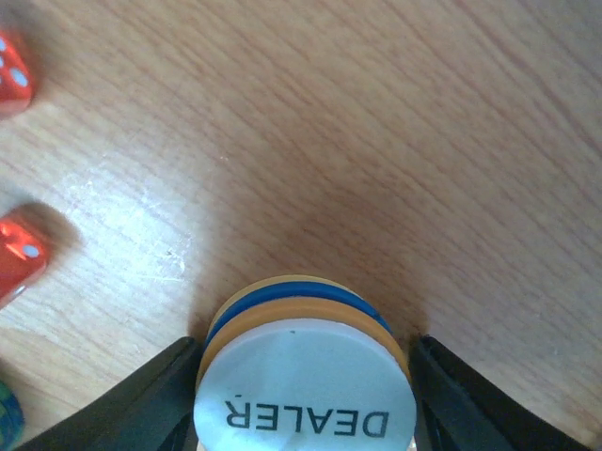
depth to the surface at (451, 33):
7.1 centimetres.
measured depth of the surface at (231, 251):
8.7 centimetres.
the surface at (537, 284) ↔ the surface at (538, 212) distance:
1.8 centimetres.
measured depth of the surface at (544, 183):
8.0 centimetres.
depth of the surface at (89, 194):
8.3 centimetres.
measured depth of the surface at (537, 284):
8.8 centimetres.
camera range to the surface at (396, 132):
7.7 centimetres.
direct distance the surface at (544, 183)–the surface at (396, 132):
3.5 centimetres.
